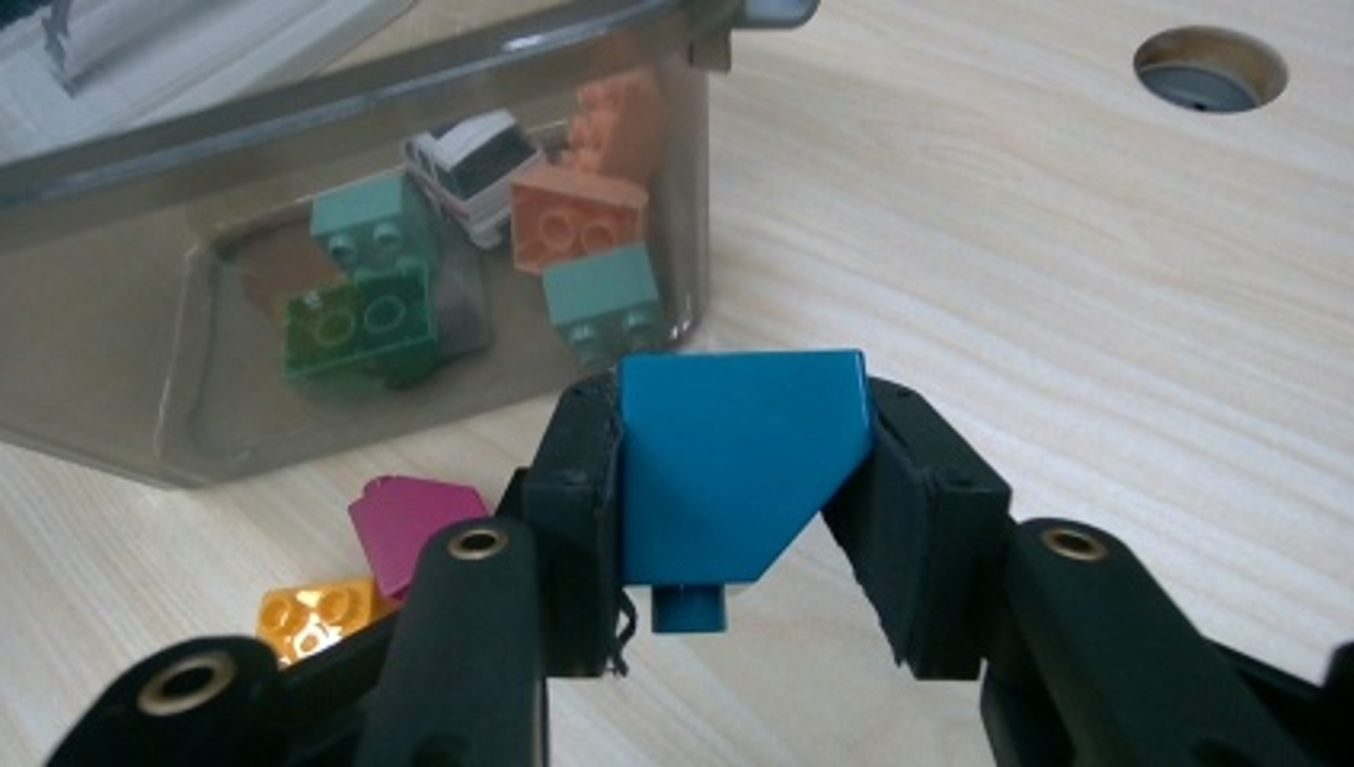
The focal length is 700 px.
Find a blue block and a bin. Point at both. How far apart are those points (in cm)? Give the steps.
Blue block: at (745, 445), depth ≈ 8.8 cm
Bin: at (289, 254), depth ≈ 13.9 cm
Difference across the image ≈ 9.3 cm
Depth difference = 13.9 - 8.8 = 5.1 cm
Total distance = √(difference across the image² + depth difference²) = √(9.3² + 5.1²) = 10.6 cm
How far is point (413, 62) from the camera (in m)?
0.109
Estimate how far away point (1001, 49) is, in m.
0.278
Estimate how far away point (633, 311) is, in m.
0.195
